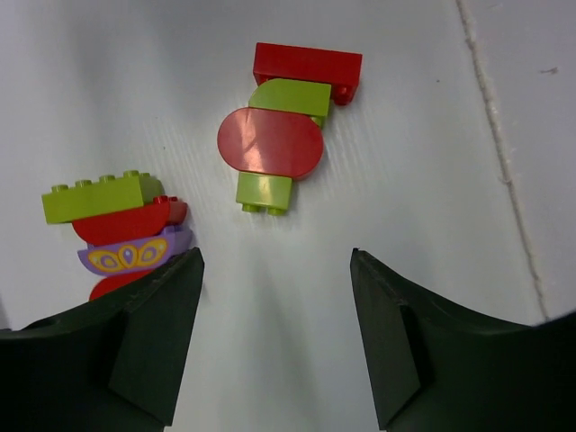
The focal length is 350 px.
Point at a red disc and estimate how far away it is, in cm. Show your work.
Location: (263, 141)
Edges: (218, 134), (322, 150)
Apparent size = sqrt((322 - 218)^2 + (150 - 134)^2) = 105 px
Real size ≈ 6.3 cm
Depth = focal length * real size / apparent size = 350 * 6.3 / 105 = 21.0 cm
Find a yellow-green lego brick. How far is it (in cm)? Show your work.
Location: (109, 195)
Edges: (99, 179), (106, 212)
Apparent size = sqrt((106 - 99)^2 + (212 - 179)^2) = 34 px
Real size ≈ 2.0 cm
Depth = focal length * real size / apparent size = 350 * 2.0 / 34 = 20.6 cm
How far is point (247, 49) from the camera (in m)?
0.238
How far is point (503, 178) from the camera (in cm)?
23.0
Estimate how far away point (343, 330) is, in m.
0.236
